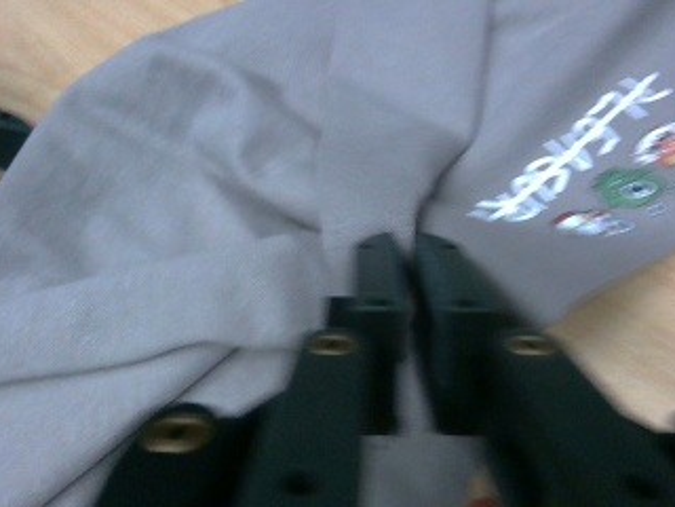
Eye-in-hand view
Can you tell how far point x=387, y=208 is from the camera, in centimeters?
Estimated at 13.1 cm.
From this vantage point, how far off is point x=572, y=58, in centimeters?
Close to 16.1 cm.
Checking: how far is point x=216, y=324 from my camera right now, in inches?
Approximately 4.9 in.
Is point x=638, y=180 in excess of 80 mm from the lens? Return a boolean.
true
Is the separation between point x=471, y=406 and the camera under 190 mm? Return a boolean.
true
